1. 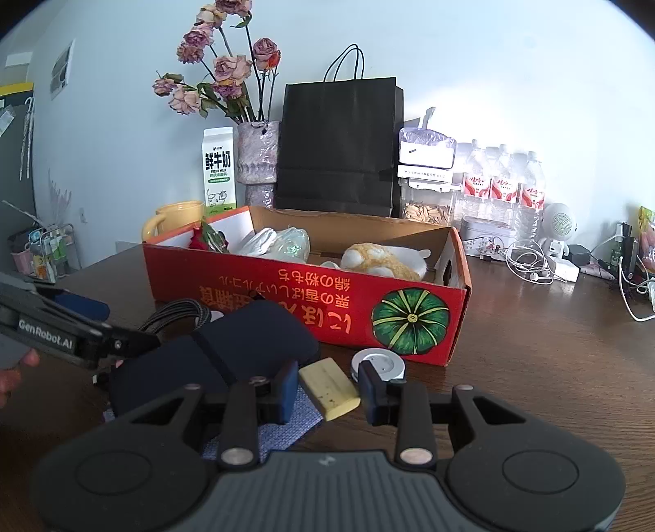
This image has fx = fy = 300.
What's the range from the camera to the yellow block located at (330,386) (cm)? 13.1
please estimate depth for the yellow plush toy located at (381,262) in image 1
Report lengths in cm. 30.0
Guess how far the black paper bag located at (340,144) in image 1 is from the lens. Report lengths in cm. 56.4
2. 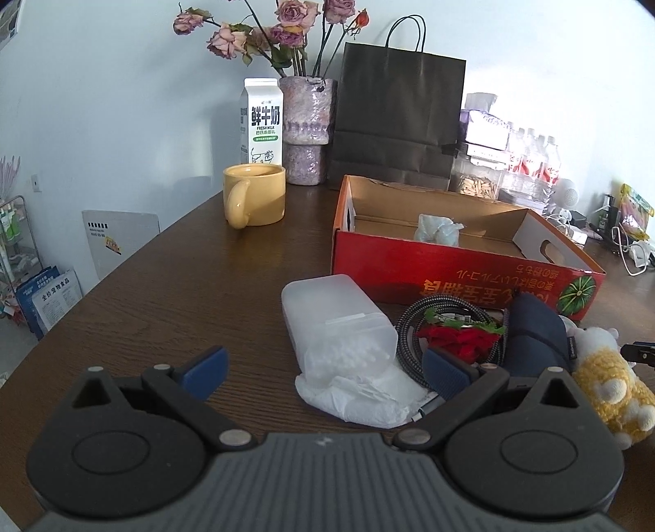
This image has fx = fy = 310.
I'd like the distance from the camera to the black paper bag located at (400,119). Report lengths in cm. 55.9
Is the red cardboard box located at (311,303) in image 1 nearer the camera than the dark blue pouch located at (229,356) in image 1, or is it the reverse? dark blue pouch
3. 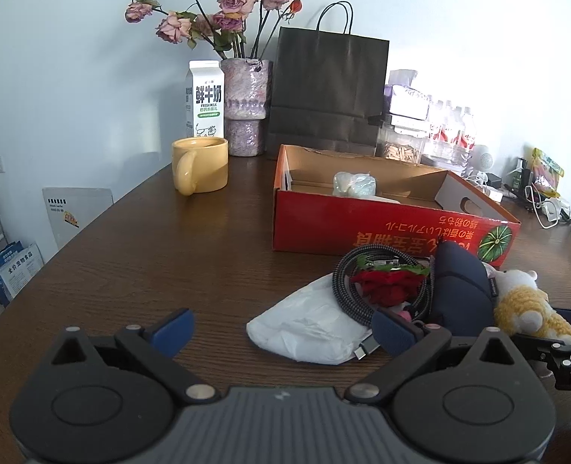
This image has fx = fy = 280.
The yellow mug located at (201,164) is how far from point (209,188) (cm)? 4.6
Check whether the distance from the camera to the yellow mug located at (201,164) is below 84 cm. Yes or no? yes
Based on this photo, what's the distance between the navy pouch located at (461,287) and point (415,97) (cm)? 51.2
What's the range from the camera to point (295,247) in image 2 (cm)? 39.7
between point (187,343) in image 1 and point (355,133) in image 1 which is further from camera point (355,133) in image 1
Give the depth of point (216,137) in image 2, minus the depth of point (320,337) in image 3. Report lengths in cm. 54.6
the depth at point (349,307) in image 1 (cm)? 23.7
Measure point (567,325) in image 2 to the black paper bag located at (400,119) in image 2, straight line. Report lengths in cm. 49.2
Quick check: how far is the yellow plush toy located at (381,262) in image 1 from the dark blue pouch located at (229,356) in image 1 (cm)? 18.2
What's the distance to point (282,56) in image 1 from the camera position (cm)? 60.6
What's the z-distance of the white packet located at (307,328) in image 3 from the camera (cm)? 19.2
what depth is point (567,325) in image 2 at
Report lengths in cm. 26.4
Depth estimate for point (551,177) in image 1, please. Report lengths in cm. 50.5
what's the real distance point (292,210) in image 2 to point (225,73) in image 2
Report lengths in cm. 47.6
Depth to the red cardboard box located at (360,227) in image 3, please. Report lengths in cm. 28.6
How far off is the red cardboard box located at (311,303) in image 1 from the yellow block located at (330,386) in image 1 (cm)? 12.2
